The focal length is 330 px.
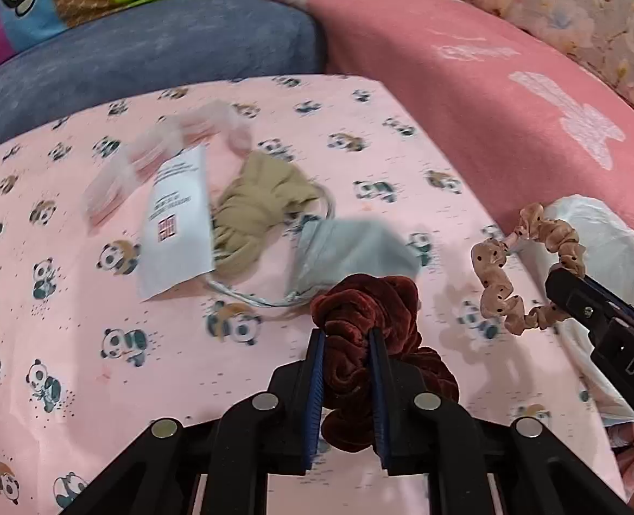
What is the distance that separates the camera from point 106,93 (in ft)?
1.32

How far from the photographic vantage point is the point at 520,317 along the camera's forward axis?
0.495ft

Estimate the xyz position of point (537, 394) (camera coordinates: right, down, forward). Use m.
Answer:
(0.159, 0.103, 0.191)

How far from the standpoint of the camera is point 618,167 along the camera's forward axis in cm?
33.1

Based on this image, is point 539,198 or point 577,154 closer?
point 577,154

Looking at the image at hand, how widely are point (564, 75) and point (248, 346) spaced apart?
32.15 inches

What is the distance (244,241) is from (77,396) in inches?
6.05

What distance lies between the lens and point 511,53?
0.51 m

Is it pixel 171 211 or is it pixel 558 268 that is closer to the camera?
pixel 558 268

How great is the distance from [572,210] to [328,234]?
0.26 meters

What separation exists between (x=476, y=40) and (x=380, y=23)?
20.1 cm

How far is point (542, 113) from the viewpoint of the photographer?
1.156 feet

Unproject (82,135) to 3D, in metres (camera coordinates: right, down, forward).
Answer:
(-0.266, -0.132, 0.287)

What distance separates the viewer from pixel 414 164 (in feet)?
1.02

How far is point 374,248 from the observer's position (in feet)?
0.75

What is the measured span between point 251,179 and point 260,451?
0.588ft

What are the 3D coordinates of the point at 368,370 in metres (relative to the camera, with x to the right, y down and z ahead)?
(0.017, 0.038, 0.107)

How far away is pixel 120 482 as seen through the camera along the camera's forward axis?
0.158ft

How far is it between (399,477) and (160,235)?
214 millimetres

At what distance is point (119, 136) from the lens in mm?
286

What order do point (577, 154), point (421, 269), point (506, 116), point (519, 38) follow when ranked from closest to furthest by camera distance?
point (421, 269) → point (577, 154) → point (506, 116) → point (519, 38)

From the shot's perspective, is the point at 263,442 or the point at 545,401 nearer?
the point at 263,442

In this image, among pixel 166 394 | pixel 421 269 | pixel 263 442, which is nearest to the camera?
pixel 263 442
